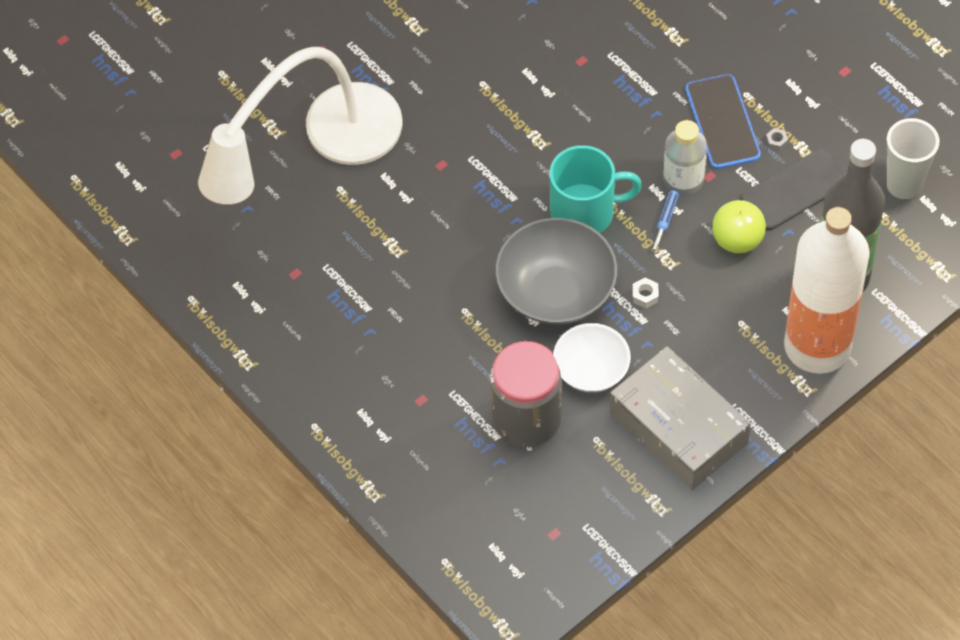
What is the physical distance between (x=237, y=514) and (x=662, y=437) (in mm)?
1065

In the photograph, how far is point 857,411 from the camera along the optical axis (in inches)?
176.15

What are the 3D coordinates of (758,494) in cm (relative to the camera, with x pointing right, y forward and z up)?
(43.7, 440.5, -27.4)

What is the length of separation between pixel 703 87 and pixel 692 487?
0.618 metres

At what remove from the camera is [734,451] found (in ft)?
11.774

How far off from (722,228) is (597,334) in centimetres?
22.0

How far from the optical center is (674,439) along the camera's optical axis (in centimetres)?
354.9

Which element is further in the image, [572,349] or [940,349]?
[940,349]

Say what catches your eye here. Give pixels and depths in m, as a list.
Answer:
- mug [586, 187]: 3.803 m
- bowl [592, 357]: 3.671 m

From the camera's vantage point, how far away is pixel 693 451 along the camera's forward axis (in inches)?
139.37

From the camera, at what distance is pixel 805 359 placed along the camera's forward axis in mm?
3634

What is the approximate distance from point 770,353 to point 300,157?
0.701 metres

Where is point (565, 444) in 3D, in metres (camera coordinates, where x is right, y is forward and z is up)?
(0.110, 3.613, -0.160)

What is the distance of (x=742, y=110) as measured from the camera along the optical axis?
12.647 ft

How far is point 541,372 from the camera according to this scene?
351.6 cm

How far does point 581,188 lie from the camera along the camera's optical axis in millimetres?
3802

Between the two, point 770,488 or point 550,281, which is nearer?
point 550,281
